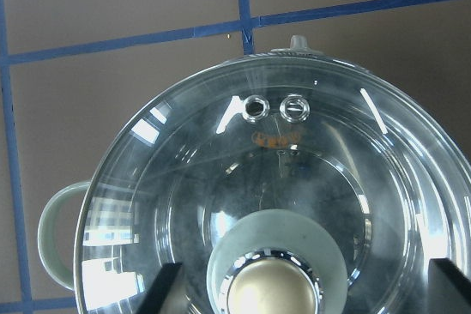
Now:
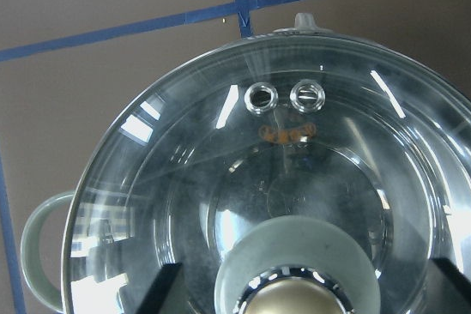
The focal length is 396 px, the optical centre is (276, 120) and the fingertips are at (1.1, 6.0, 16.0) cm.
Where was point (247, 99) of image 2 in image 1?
[243, 108]
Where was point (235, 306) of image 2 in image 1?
[222, 283]
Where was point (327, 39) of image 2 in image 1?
[314, 61]
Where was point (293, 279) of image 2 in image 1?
[273, 259]
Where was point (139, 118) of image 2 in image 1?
[148, 122]
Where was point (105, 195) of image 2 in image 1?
[115, 190]
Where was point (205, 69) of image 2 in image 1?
[210, 81]
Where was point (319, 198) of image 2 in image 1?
[306, 201]
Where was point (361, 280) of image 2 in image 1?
[332, 267]
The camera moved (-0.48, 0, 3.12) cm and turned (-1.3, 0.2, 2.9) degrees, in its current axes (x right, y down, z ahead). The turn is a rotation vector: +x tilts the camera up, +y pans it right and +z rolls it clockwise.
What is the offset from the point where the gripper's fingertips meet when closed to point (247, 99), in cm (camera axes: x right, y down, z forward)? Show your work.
Match in image 1: (243, 108)
Lens distortion: small
Without the rotation = (243, 108) rotated by (1.3, -0.2, -2.9) degrees = (241, 101)
Disparity in x = 241 − 247 = -6 px, too small to triangulate
Depth ≈ 21.8 cm
Right of the camera = (x − centre x) × depth / focal length = (247 − 276) × 21.8 / 396 = -1.6 cm
Down from the camera = (y − centre y) × depth / focal length = (99 − 120) × 21.8 / 396 = -1.2 cm
Offset = (right, down, depth) − fingertips = (-1.6, -1.2, 21.8) − (1.1, 6.0, 16.0) = (-2.7, -7.2, 5.8) cm
If I closed now, would that point be between the fingertips? no
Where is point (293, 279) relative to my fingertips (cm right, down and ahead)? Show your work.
Match in image 1: (273, 259)
Lens distortion: small
Without the rotation = (273, 259) rotated by (1.3, -0.2, -2.9) degrees = (278, 249)
Disparity in y = 249 − 279 = -30 px
Pixels from centre = 249 − 120 = 129 px
Depth = (focal length × move down − pixels from centre × move ahead) / disparity = (396 × 0 − 129 × 3.12) / (-30) = (0 − 402.48) / (-30) = -402.48 / (-30) = 13.4 cm
Right of the camera = (x − centre x) × depth / focal length = (293 − 276) × 13.4 / 396 = 0.6 cm
Down from the camera = (y − centre y) × depth / focal length = (279 − 120) × 13.4 / 396 = 5.4 cm
Offset = (right, down, depth) − fingertips = (0.6, 5.4, 13.4) − (1.1, 6.0, 16.0) = (-0.5, -0.6, -2.6) cm
If I closed now, would that point be between the fingertips? yes
